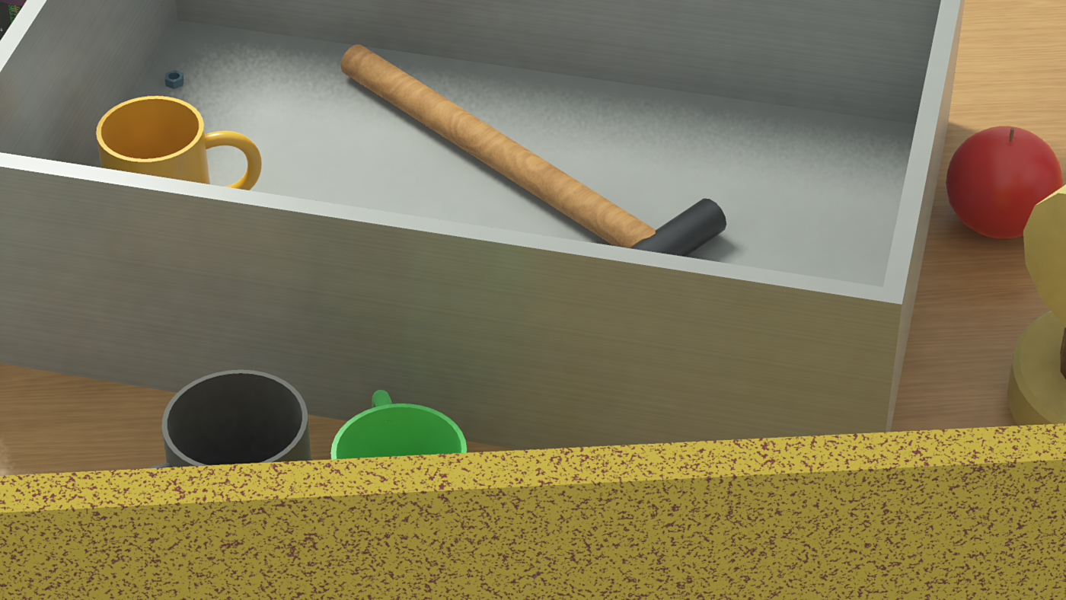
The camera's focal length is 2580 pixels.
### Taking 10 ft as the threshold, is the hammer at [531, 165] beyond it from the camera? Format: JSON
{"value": false}

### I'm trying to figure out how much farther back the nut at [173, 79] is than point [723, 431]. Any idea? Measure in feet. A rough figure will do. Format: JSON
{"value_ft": 1}

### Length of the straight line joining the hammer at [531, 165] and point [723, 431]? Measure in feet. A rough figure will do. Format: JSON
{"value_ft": 1}

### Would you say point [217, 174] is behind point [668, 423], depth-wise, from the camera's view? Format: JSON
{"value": true}

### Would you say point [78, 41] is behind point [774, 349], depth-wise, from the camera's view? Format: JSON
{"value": true}

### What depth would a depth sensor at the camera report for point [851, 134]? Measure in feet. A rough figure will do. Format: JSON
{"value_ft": 6}

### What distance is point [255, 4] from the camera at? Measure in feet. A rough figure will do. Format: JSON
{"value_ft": 6}

